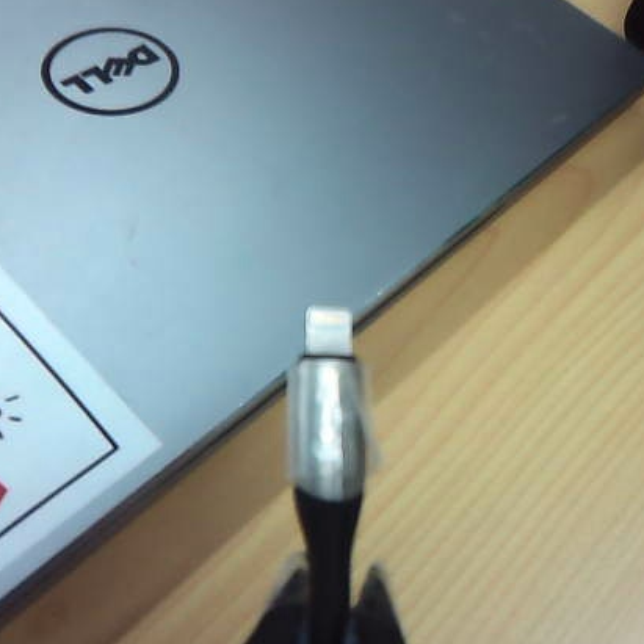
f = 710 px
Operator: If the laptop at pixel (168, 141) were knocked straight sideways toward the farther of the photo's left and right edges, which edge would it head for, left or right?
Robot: Right.
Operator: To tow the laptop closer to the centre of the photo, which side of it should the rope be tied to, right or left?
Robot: Right.
